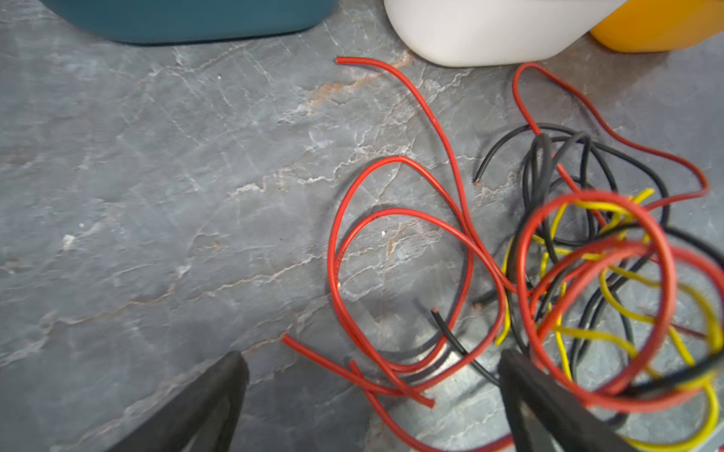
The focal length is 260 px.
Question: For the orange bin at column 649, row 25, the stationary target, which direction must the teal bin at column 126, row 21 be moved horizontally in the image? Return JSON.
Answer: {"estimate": "right"}

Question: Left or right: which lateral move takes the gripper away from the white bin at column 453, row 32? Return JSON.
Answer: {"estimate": "left"}

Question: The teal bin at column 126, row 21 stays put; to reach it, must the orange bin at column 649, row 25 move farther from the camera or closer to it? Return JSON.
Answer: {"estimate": "closer"}

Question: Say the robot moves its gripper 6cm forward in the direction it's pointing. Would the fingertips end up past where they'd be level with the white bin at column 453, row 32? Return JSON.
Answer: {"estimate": false}

